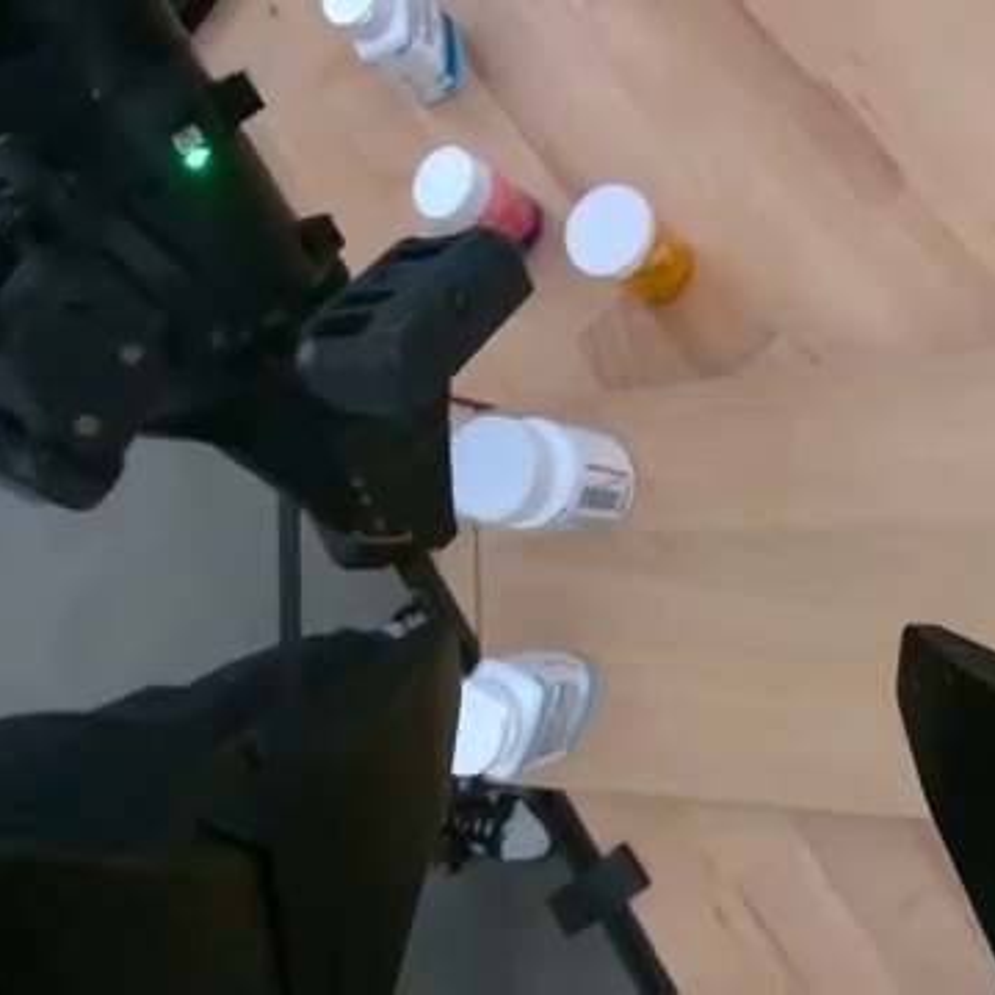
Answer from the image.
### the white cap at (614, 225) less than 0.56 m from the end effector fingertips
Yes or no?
yes

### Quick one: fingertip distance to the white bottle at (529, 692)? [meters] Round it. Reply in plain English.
The distance separating the white bottle at (529, 692) from the fingertips is 0.29 m.

